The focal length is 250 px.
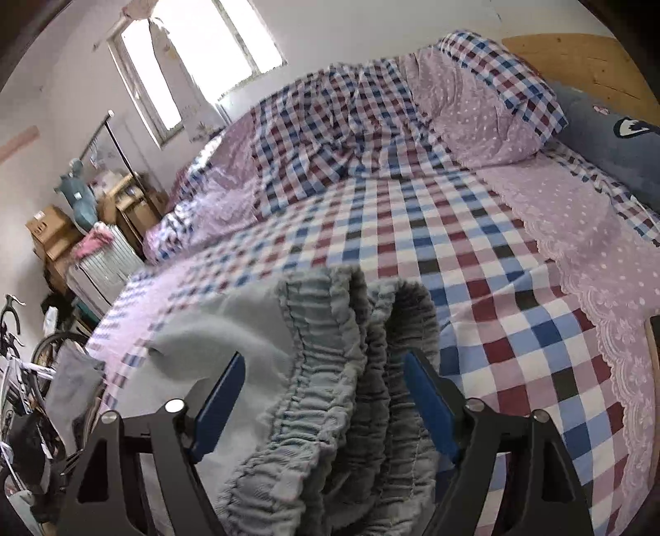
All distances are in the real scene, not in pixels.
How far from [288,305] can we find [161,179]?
1.765 metres

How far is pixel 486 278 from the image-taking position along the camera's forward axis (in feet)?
0.786

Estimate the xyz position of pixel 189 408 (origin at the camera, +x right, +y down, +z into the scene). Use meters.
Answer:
(-0.044, 0.039, 0.067)

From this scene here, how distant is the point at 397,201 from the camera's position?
0.434 meters

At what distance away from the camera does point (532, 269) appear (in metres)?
0.216

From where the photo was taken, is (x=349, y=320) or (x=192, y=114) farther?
(x=192, y=114)

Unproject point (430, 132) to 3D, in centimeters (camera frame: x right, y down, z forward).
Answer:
(27.1, -39.9, 52.9)

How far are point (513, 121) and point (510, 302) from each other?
0.511 meters

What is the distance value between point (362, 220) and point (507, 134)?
438mm

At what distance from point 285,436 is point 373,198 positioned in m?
0.459

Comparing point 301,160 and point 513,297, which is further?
point 301,160

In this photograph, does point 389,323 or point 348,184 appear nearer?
point 389,323

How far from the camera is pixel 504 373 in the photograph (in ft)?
0.498

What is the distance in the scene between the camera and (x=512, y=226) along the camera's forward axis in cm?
27.3

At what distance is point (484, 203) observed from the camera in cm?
33.2

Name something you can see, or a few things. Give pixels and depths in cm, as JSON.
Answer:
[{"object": "bunched waistband", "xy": [350, 371], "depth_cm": 12.3}]

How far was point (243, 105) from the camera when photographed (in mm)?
1040

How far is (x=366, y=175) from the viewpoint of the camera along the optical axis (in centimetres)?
56.2
